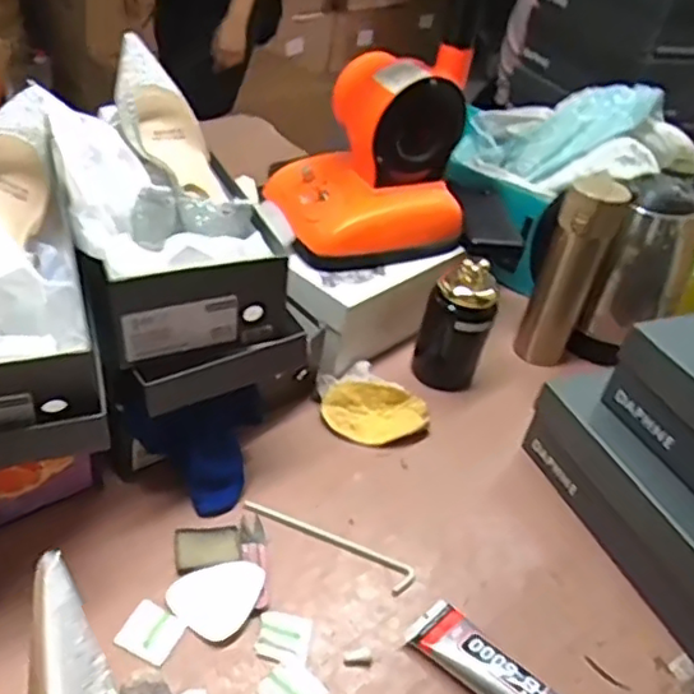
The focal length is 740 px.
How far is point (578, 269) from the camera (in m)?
0.88
